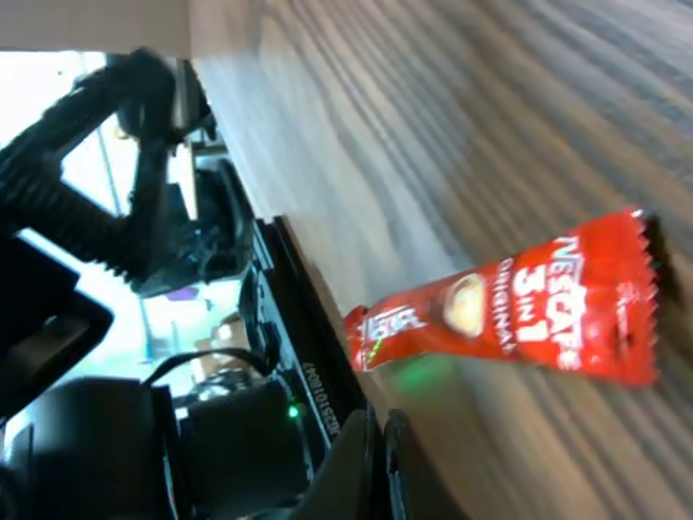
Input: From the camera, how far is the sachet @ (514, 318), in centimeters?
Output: Looks like 10.9 centimeters.
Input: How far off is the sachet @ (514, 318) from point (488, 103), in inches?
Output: They're about 2.3 inches apart.
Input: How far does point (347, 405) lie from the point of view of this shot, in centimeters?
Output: I'd say 24.0 centimeters.
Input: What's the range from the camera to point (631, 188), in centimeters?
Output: Depth: 9.0 centimeters.
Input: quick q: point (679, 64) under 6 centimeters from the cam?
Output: no
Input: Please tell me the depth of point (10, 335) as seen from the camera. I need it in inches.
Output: Looks like 6.4 inches.
